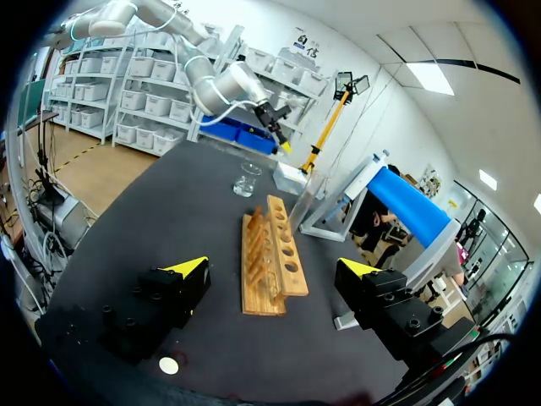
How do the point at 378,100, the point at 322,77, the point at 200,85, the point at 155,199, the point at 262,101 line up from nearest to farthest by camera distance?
the point at 155,199 < the point at 200,85 < the point at 262,101 < the point at 322,77 < the point at 378,100

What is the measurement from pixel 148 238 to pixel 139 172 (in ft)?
5.834

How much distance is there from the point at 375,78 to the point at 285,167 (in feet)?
8.866

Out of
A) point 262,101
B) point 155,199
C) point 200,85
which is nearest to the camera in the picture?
point 155,199

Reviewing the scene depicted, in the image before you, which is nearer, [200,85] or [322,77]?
[200,85]

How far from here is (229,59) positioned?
1392mm

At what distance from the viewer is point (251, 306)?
231mm

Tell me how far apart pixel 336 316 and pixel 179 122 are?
2136 millimetres

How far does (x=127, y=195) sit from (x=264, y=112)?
482 millimetres

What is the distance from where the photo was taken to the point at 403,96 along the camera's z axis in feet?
7.140

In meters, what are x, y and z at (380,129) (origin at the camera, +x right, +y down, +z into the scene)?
(1.812, -1.155, 2.488)

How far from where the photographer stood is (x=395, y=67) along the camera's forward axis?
167.3cm

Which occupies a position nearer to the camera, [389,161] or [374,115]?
[374,115]

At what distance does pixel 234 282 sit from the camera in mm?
271

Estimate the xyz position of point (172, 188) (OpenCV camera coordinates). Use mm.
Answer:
(-259, -25, 405)

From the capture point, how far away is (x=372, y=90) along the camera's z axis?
2129mm

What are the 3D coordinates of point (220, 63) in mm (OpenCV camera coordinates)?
(-557, -1381, 1400)

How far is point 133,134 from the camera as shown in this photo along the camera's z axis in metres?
1.595

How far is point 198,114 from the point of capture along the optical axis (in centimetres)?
163.8

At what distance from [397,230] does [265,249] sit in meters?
3.406

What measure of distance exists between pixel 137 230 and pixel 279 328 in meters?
0.298

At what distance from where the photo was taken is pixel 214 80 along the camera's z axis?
16.88 inches

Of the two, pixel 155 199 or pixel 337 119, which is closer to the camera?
pixel 155 199
